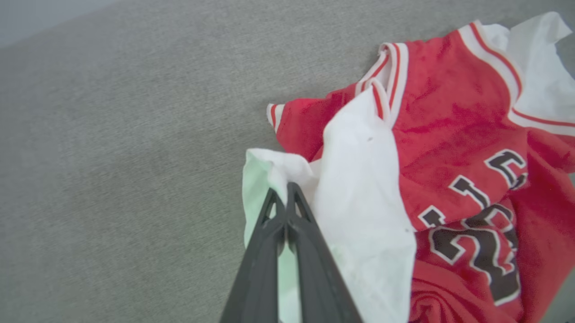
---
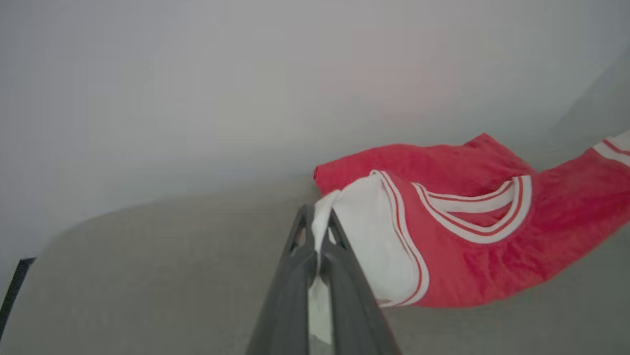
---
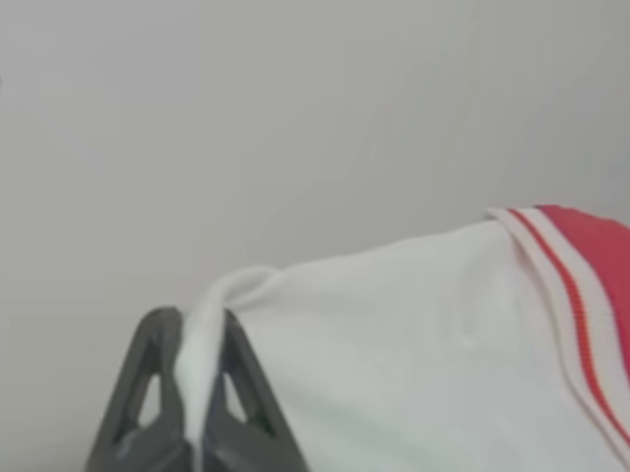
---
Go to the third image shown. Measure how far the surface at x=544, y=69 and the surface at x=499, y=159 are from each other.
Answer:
Straight line: 0.062 m.
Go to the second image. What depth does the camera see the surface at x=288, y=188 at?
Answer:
About 0.305 m.
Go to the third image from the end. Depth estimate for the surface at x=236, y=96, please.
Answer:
Approximately 0.192 m.
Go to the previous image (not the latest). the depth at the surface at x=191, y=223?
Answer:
0.276 m or so.
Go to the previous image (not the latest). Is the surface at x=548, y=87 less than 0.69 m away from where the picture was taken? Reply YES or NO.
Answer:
YES.
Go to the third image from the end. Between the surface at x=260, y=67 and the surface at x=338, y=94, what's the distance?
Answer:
I get 0.078 m.
